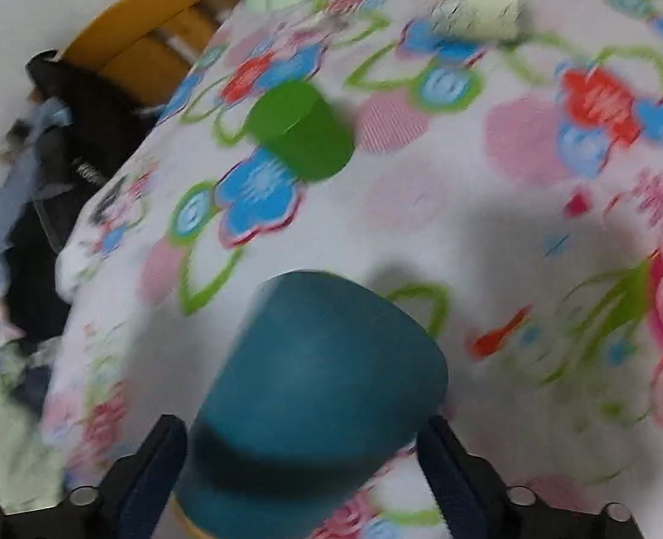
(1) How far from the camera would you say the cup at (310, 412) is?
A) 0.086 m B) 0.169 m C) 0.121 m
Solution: A
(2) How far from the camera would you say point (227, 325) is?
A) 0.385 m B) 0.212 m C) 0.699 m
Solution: B
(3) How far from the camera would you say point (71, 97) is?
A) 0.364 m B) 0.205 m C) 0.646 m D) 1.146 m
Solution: C
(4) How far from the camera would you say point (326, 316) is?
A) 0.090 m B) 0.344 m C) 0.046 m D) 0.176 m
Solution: A
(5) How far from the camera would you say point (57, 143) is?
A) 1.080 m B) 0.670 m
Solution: B
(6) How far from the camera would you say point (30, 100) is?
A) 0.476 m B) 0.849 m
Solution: B
